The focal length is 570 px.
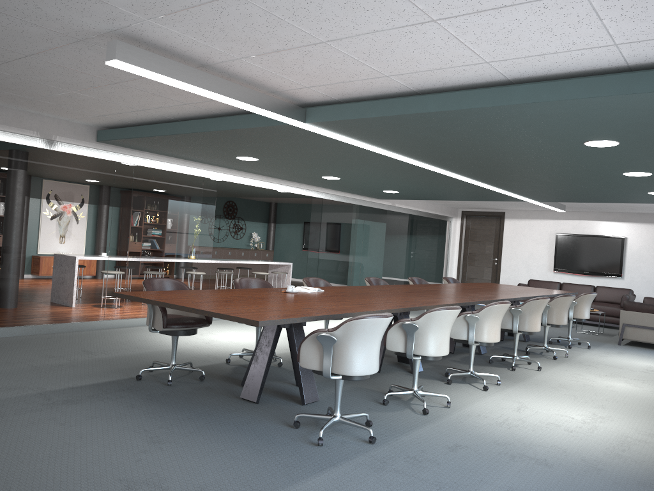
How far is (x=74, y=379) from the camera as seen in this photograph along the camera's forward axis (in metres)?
4.19

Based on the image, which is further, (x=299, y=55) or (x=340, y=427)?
(x=340, y=427)

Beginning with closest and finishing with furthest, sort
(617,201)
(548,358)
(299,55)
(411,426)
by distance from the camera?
1. (299,55)
2. (411,426)
3. (548,358)
4. (617,201)

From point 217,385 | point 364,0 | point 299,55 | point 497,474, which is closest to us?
point 364,0

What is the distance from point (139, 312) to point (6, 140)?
237cm

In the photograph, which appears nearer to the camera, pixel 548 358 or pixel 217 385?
pixel 217 385

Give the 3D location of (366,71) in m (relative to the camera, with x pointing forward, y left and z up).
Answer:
(3.41, -0.24, 1.05)

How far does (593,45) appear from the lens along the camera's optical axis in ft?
8.97

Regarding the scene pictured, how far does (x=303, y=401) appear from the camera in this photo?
3.95m

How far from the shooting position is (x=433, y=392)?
4.19m

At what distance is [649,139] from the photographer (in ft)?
12.9

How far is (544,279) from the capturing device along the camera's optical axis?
12103 mm

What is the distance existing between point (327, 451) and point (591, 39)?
249cm

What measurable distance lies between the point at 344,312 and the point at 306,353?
18.2 inches

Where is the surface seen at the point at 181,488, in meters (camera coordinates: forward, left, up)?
(2.54, 0.65, -1.09)

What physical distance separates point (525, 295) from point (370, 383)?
9.54ft

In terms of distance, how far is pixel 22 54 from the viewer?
358 centimetres

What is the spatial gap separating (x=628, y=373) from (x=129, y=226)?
574 centimetres

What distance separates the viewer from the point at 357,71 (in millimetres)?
3436

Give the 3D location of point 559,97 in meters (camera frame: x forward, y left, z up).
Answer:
(3.16, -1.30, 0.83)

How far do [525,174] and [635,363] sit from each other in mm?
2731

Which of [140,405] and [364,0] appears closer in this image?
[364,0]

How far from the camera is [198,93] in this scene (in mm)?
3539
